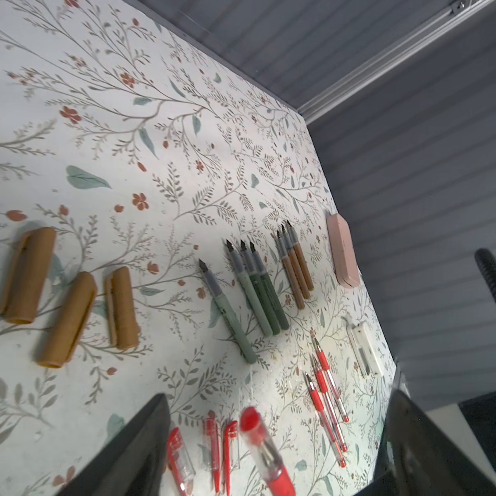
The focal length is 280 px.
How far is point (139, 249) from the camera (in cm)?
24.1
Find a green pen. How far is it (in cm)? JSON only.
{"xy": [217, 295], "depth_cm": 29.1}
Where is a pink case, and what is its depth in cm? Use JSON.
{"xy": [347, 273], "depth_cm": 59.6}
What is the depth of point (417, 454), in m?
0.075
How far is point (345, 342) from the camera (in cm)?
54.0
